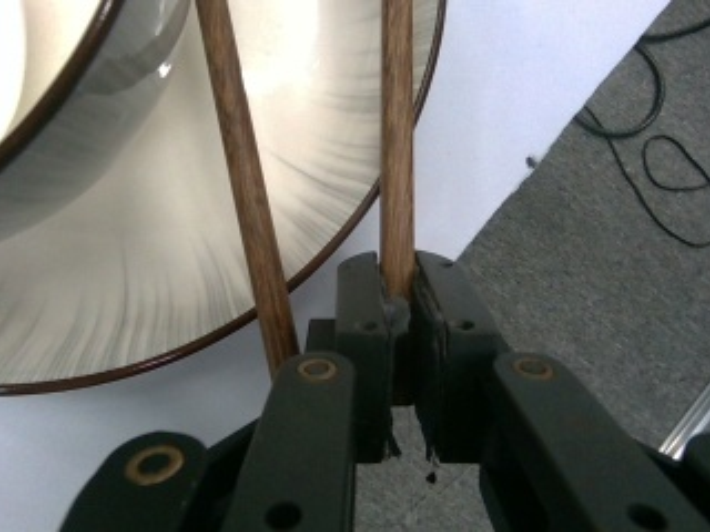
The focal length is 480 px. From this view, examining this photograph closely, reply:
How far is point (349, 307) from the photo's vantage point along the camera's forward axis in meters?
0.084

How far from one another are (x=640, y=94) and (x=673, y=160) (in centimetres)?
13.2

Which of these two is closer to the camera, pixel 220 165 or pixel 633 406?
pixel 220 165

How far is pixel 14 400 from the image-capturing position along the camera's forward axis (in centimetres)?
13.0

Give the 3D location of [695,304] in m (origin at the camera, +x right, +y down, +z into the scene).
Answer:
(0.614, 0.070, 0.863)

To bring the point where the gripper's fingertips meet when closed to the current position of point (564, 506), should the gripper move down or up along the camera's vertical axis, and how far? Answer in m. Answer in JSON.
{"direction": "down", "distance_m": 0.019}

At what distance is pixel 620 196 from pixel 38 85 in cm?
91.4

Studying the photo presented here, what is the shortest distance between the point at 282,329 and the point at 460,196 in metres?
0.074

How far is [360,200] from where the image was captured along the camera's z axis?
9.1 cm

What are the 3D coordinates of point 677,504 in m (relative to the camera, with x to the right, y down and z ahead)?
(0.032, 0.024, 0.048)

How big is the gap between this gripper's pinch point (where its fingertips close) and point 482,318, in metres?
0.035

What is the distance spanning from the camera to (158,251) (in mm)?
122

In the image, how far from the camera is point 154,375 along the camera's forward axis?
13.3cm

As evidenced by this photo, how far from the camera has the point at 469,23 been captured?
0.139 meters

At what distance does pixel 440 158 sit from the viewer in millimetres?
138

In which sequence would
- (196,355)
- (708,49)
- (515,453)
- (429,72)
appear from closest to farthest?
(515,453) < (429,72) < (196,355) < (708,49)

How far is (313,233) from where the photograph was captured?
4.00 inches

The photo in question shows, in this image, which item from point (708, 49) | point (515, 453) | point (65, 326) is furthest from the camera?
point (708, 49)

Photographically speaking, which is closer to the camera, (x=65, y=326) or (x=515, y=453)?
(x=515, y=453)

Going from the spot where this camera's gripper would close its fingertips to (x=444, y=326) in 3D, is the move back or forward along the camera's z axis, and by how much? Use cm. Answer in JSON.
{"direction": "back", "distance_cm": 3.4}

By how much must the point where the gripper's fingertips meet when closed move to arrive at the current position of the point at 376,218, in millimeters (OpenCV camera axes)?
(-3, -20, 23)

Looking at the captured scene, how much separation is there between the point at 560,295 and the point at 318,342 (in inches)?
32.90

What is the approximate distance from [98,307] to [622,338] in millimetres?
918

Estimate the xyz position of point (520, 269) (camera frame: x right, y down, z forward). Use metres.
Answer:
(0.284, 0.006, 0.828)

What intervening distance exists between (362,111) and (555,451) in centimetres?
9.0

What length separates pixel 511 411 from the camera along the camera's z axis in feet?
0.208
